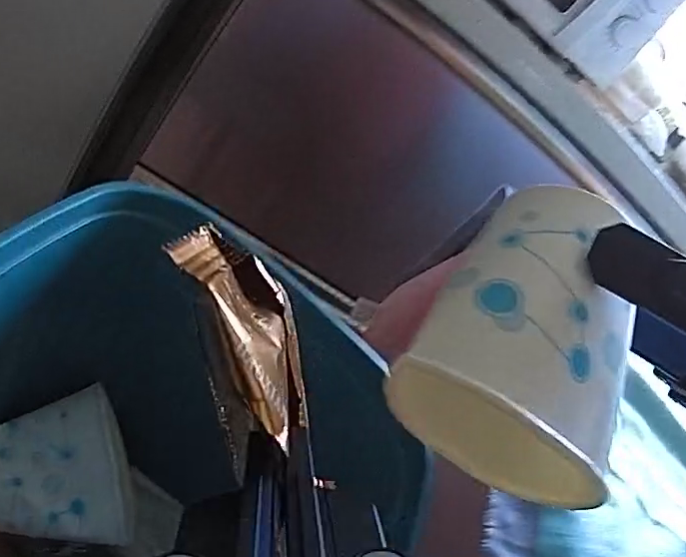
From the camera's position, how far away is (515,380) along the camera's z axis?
0.130 metres

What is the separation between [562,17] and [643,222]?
0.276 meters

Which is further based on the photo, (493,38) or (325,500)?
(493,38)

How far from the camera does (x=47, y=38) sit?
450 millimetres

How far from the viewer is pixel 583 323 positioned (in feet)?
0.464

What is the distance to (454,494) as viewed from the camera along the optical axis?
0.235 meters

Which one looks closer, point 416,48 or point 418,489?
point 418,489

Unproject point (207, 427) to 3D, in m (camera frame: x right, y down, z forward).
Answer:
(-0.060, 0.067, 0.266)

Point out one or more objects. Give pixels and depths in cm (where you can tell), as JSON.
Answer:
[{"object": "spotted paper cup", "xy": [53, 479]}, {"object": "brown foil snack wrapper", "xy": [254, 336], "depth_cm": 11.6}]

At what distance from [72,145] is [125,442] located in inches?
13.53

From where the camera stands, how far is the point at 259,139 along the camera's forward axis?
2.013 ft

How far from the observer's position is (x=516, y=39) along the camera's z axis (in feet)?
1.794

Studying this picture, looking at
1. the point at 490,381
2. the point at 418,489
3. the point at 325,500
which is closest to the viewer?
the point at 325,500

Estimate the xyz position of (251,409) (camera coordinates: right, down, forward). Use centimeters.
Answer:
(-1.7, 2.5, 11.3)

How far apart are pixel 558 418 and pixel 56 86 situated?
49.9cm

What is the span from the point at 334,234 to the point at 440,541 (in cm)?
48.7

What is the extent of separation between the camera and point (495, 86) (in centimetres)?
57.4

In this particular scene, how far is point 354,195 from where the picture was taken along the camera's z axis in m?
0.651
